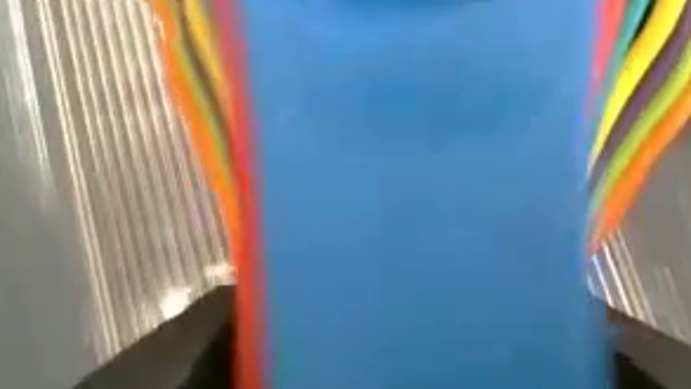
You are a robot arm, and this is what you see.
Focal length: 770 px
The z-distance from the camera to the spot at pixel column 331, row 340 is 80 mm.
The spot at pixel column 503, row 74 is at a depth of 83 mm.
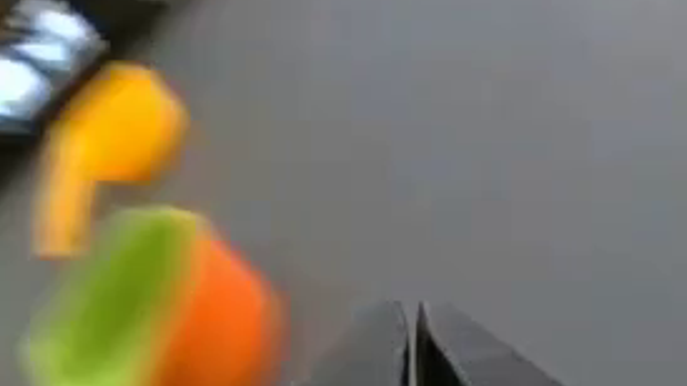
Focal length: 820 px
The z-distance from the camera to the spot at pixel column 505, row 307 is 250 mm.
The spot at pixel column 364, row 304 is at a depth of 288 mm.
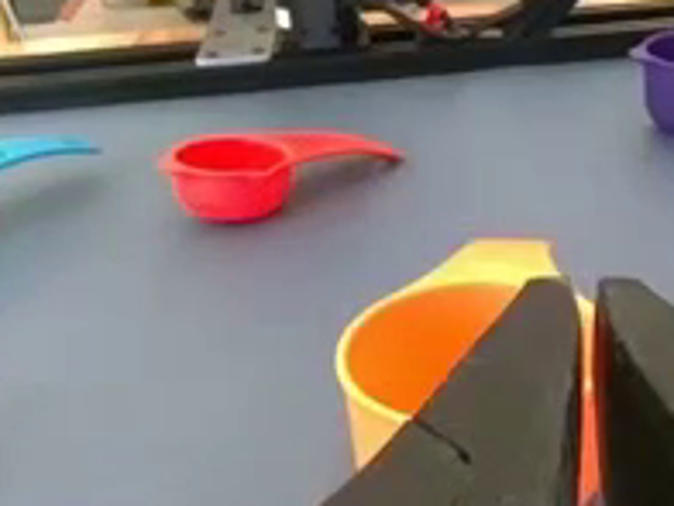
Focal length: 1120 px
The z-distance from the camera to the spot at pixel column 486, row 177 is 580 mm.
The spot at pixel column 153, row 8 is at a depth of 3523 mm.
